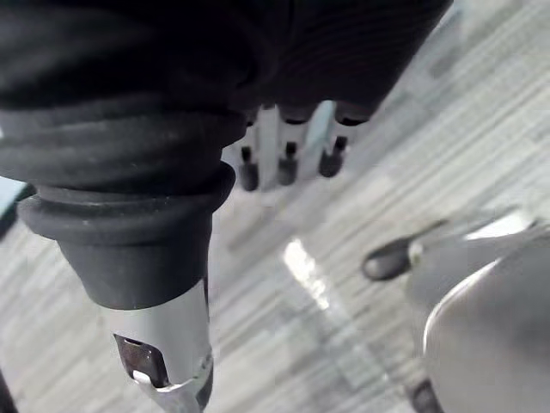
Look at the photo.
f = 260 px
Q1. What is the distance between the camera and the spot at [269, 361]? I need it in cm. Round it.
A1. Approx. 64 cm.

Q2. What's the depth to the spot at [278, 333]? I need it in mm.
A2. Approx. 634 mm.

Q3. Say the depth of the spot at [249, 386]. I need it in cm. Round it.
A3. Approx. 66 cm.

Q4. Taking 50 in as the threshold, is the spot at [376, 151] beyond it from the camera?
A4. No.

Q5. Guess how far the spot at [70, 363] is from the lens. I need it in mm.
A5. Approx. 861 mm.

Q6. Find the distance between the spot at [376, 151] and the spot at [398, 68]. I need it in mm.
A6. Approx. 528 mm.

